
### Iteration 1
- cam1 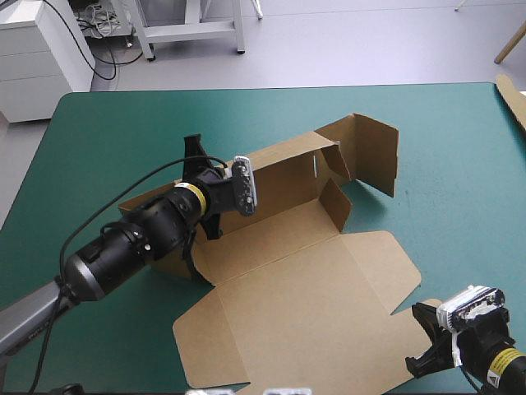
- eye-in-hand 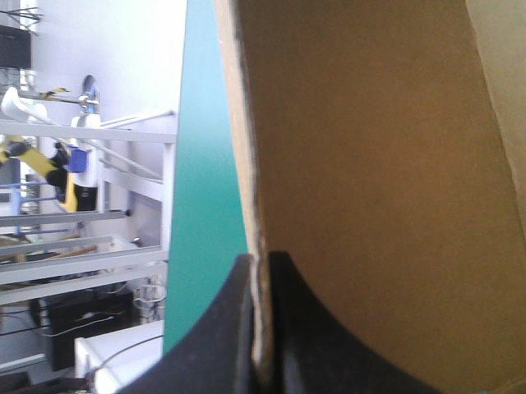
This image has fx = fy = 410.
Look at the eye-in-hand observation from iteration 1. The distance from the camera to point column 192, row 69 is 1.8 feet.

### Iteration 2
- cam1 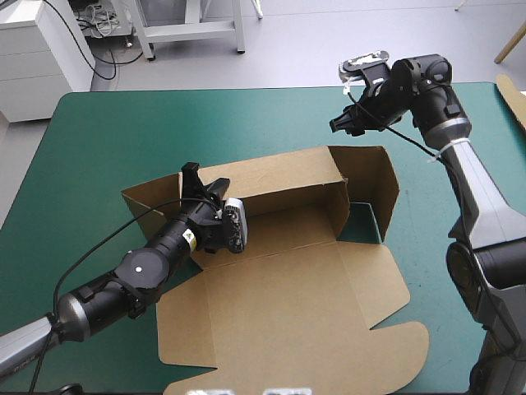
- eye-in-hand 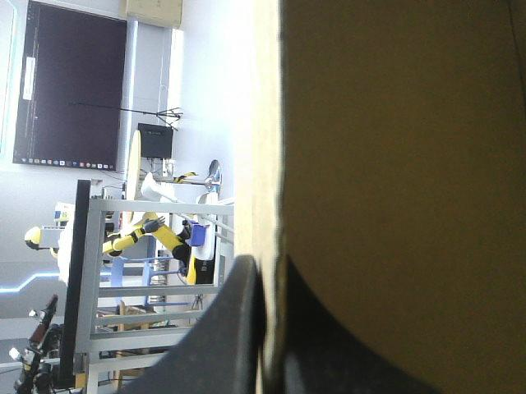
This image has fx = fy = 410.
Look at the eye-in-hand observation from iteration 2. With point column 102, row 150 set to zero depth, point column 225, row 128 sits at -5.5 feet.
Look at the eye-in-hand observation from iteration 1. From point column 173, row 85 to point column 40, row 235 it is 6.4 feet.
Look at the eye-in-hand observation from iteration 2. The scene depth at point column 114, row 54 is 19.1 feet.
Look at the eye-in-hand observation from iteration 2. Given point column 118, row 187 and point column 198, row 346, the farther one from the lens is point column 118, row 187.
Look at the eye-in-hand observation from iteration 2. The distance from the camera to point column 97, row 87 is 18.7 feet.
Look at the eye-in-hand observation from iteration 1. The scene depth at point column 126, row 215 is 10.7 feet.
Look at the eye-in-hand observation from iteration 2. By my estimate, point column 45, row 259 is 17.2 feet from the camera.
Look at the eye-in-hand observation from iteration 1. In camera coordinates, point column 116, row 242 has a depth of 10.7 feet.
